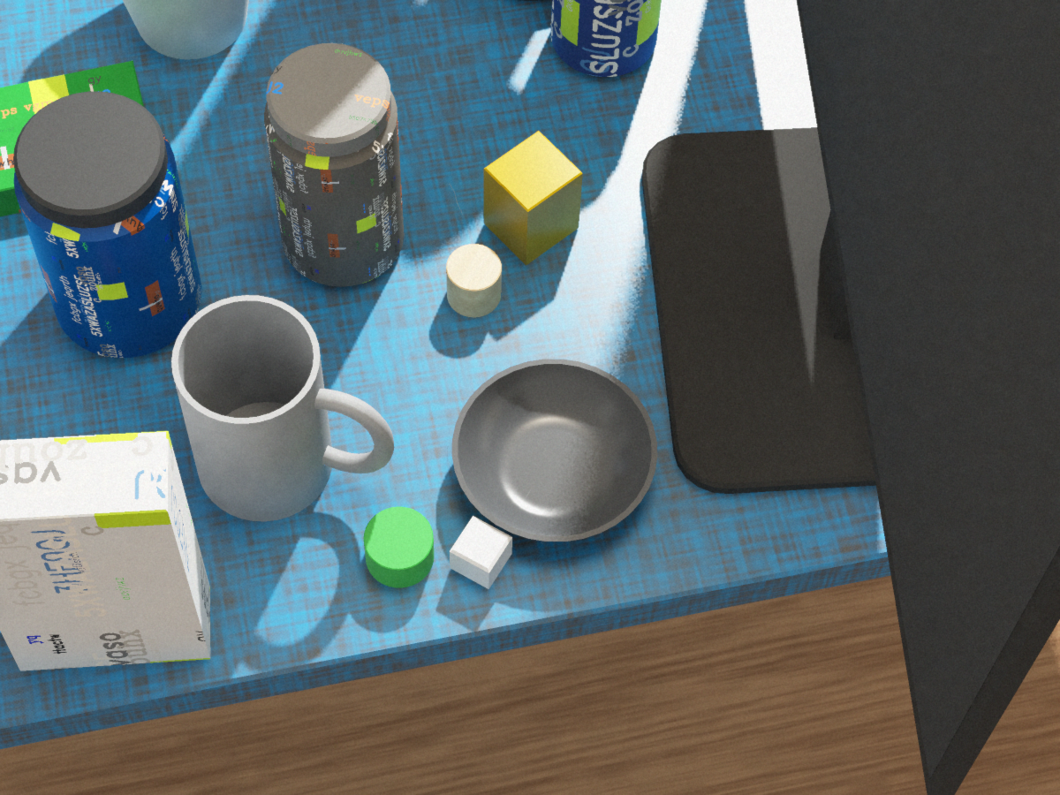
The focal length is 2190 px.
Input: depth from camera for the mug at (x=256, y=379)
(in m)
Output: 1.111 metres.
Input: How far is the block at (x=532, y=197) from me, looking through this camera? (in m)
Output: 1.137 metres.
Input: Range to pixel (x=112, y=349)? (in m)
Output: 1.133 metres.
